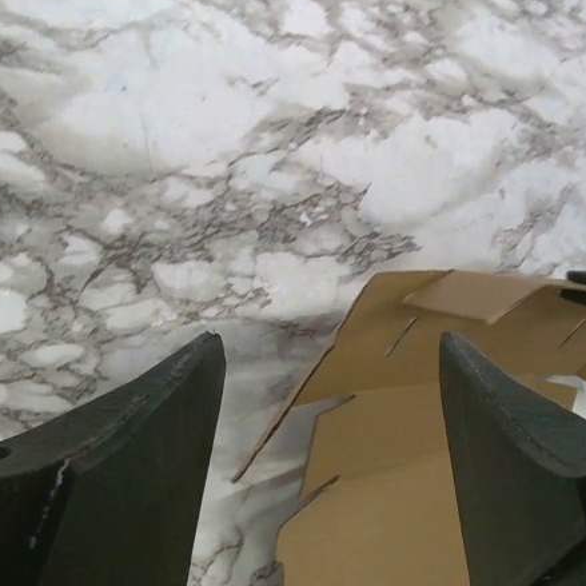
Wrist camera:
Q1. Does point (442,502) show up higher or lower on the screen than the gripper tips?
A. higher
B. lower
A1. B

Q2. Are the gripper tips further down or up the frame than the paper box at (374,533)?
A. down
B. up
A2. B

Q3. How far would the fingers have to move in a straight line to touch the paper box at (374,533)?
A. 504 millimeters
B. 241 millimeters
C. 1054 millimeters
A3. B

